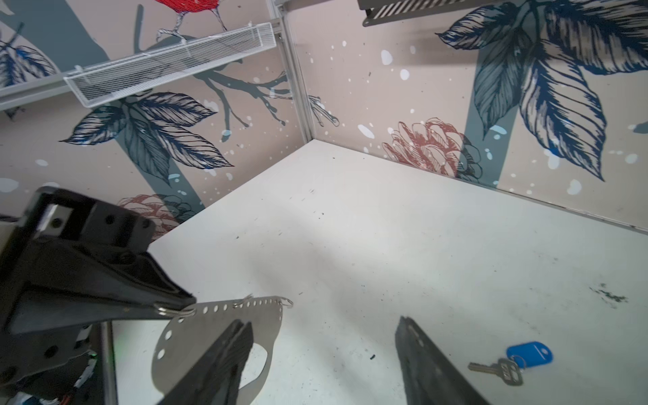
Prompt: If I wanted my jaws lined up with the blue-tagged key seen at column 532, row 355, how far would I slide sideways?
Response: right: 0.254 meters

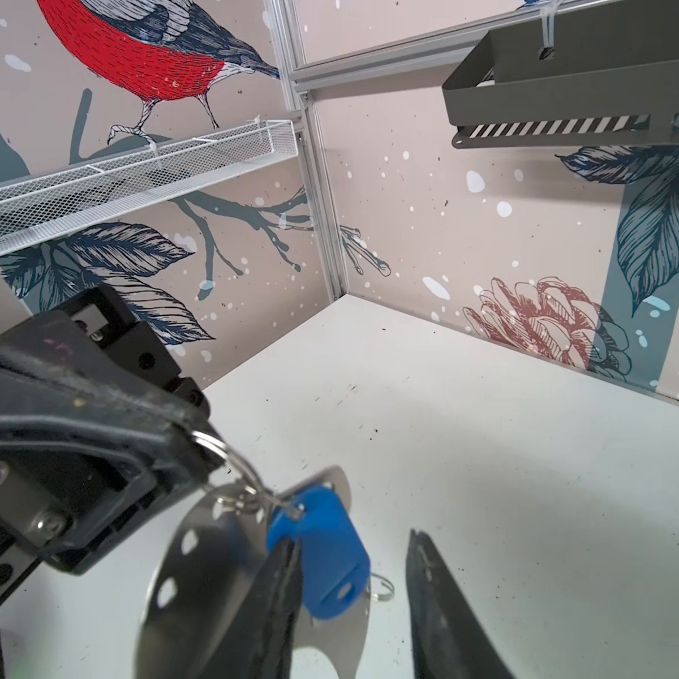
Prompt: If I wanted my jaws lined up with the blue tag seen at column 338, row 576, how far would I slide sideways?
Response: left: 0.003 meters

